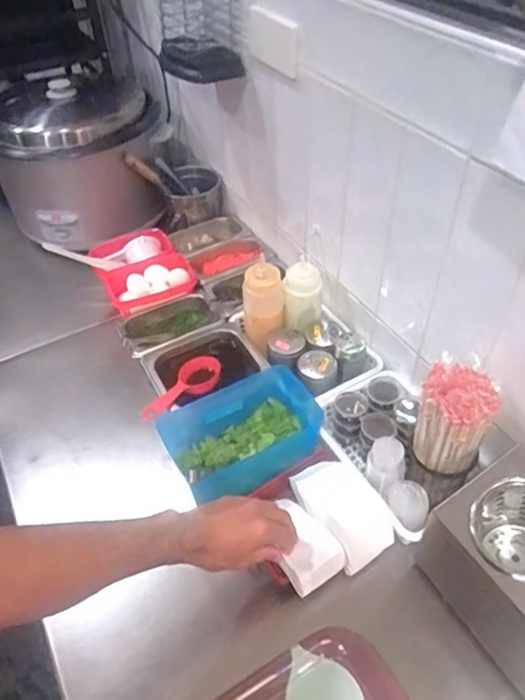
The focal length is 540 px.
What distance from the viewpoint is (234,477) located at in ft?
2.445

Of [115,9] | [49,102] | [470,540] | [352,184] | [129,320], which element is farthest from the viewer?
[115,9]

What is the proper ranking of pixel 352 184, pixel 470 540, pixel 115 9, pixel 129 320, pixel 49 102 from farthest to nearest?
1. pixel 115 9
2. pixel 49 102
3. pixel 129 320
4. pixel 352 184
5. pixel 470 540

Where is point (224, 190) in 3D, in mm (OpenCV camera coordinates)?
(-85, -356, 1203)

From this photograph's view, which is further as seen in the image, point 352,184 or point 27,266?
point 27,266

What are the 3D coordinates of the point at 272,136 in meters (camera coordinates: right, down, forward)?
(0.018, -0.388, 0.982)

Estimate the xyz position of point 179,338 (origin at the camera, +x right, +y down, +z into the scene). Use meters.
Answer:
(-0.144, -0.020, 0.940)

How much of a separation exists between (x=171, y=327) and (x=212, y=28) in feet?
1.730

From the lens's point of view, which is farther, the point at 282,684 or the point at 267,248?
the point at 267,248

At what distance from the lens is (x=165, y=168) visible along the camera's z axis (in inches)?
47.62

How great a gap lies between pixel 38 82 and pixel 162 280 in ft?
2.355

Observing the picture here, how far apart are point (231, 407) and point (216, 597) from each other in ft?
0.875

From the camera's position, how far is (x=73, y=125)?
3.410ft

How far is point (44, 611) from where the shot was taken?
45.8cm

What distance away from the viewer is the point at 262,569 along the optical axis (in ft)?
2.368

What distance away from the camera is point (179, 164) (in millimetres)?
1259

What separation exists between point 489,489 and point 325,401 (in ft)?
0.936

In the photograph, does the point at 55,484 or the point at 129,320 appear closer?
the point at 55,484

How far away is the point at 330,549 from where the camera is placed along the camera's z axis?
2.146 ft

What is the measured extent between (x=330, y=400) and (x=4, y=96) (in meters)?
1.212

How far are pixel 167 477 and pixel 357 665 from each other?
1.226 feet

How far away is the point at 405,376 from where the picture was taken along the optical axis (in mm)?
861

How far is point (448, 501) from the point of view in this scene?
623 millimetres
